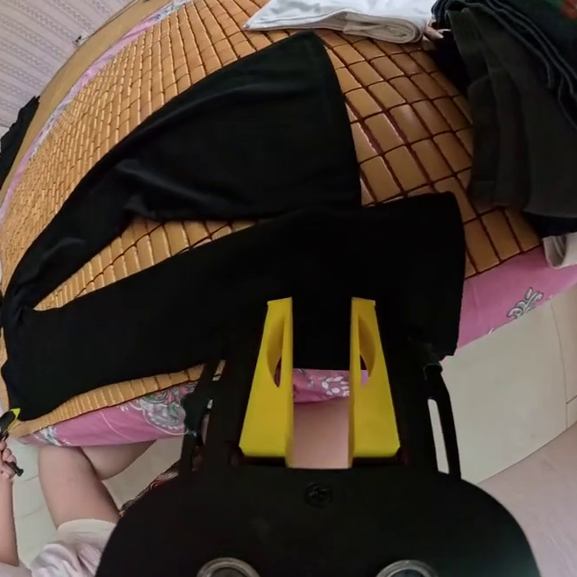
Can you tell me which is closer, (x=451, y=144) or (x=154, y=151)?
(x=451, y=144)

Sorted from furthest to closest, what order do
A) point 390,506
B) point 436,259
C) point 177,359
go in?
point 177,359 > point 436,259 > point 390,506

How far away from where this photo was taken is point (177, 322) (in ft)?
0.78

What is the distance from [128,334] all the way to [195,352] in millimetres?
102

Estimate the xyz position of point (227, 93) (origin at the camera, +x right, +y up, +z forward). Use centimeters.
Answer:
(-8.4, 24.2, 25.1)

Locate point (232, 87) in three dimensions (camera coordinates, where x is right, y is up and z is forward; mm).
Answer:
(-78, 253, 251)

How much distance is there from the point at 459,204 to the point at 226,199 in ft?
0.72

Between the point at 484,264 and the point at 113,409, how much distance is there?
48.3 centimetres

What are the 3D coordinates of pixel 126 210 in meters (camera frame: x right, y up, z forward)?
(-0.217, 0.104, 0.284)

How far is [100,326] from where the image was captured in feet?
0.92

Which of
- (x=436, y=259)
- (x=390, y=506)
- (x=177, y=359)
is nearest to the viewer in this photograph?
(x=390, y=506)

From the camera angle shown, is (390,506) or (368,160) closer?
(390,506)

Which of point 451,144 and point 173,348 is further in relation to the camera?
point 173,348

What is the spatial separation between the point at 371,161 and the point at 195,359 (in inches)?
9.92

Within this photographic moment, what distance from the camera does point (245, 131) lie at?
0.24m

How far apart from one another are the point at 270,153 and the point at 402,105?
0.14 meters

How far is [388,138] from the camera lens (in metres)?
0.19

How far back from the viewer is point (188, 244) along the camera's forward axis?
9.83 inches

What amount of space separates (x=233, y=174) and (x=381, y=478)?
0.26m

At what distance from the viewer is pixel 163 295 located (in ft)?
0.80

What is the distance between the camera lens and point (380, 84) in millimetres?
198

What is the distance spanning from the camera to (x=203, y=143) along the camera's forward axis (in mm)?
252

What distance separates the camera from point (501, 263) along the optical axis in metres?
0.16
